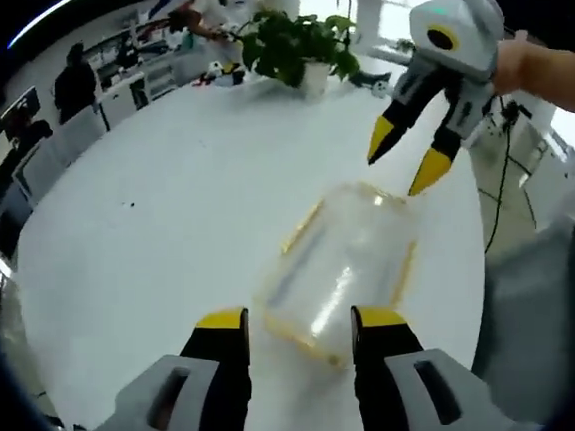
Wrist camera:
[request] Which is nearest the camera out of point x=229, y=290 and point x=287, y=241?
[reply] point x=229, y=290
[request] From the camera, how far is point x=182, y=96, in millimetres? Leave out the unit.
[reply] 686
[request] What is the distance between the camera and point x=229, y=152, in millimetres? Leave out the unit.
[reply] 400
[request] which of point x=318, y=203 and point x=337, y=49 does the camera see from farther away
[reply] point x=337, y=49
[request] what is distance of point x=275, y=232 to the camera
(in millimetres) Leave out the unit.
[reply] 282
